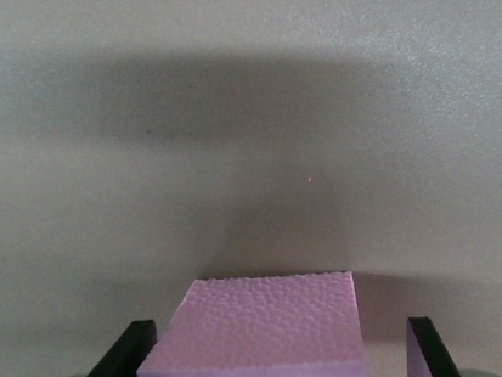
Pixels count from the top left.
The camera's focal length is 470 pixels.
the pink block sideways distance from gripper: left by 5 mm
